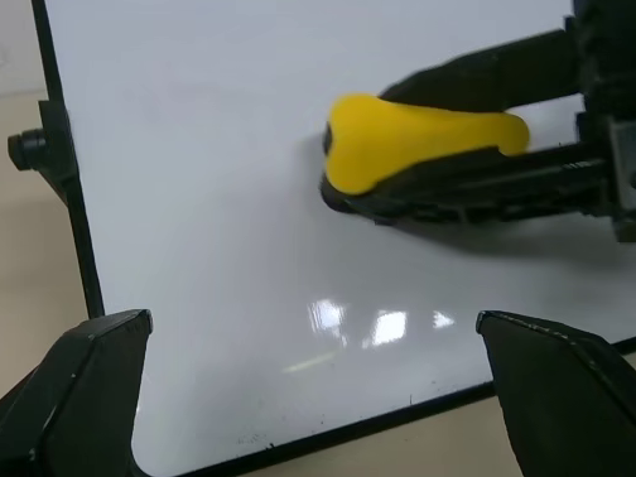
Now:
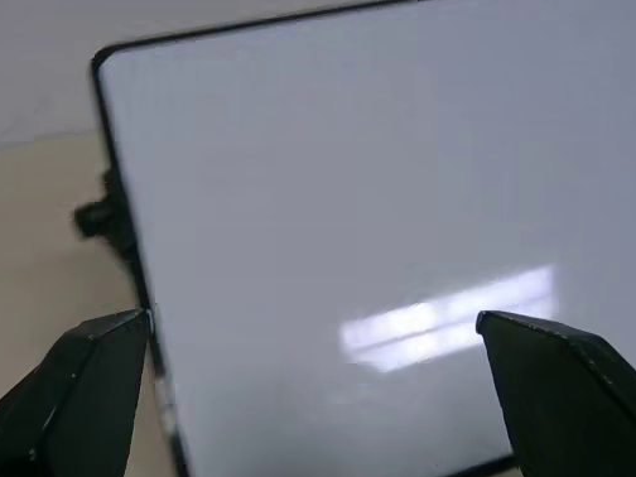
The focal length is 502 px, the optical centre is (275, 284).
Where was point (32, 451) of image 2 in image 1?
on the gripper
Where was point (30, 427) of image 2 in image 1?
on the gripper
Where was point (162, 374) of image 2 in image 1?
hidden
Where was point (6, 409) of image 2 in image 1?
on the gripper
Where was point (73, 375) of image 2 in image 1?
on the gripper
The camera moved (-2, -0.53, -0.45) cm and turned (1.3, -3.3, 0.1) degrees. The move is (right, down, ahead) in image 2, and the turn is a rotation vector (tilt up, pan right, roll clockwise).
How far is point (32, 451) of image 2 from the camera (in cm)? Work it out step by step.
Same point in image 1: it moves with the camera, so can't triangulate
Estimated depth: about 6.0 cm
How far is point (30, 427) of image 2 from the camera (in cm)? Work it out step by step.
Same point in image 1: it moves with the camera, so can't triangulate
Estimated depth: about 6.2 cm
